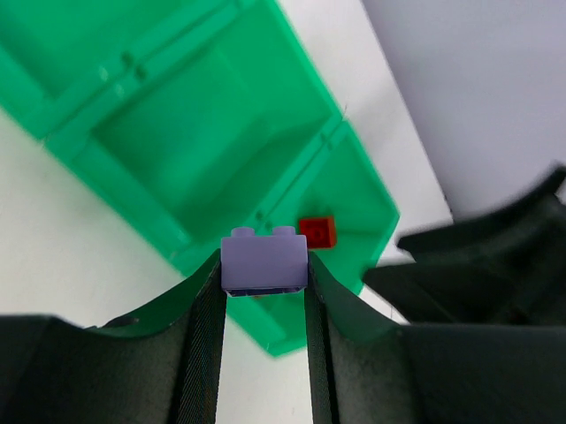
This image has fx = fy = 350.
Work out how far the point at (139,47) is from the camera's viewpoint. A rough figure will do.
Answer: 0.19 meters
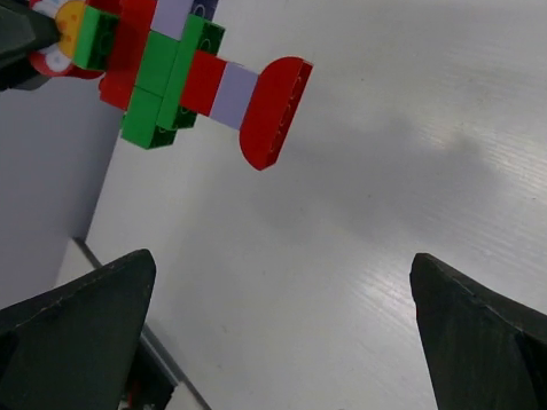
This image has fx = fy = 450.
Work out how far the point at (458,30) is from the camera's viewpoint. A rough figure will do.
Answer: 0.33 meters
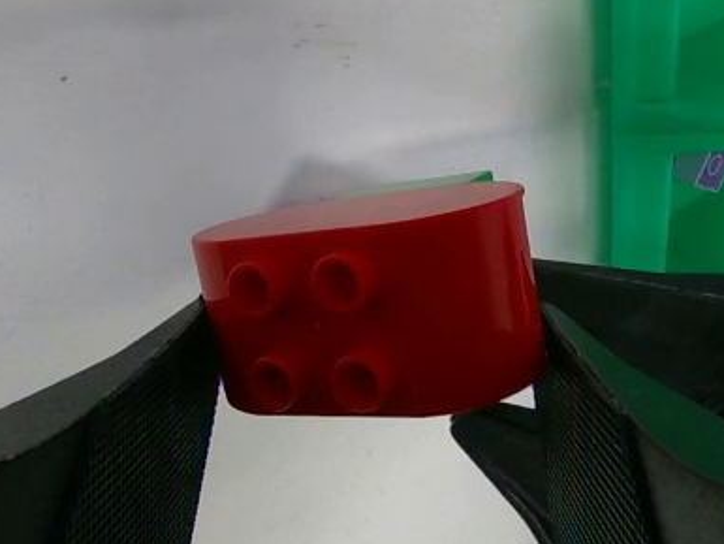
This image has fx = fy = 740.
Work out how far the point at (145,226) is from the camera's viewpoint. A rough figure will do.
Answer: 0.26 meters
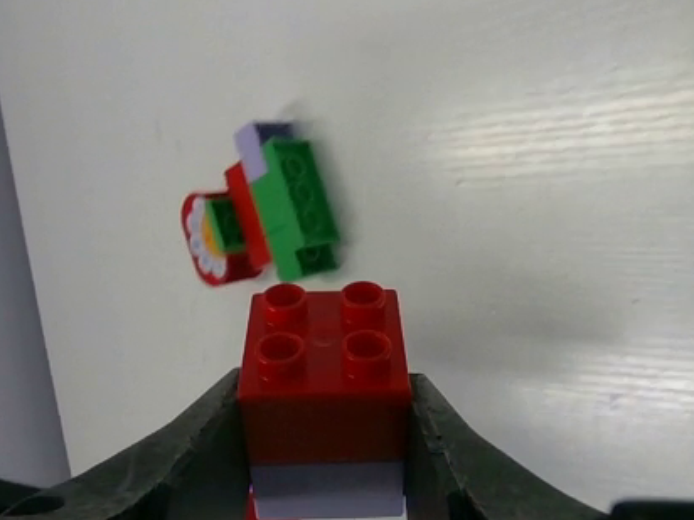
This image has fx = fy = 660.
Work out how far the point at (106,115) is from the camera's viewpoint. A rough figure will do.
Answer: 0.54 meters
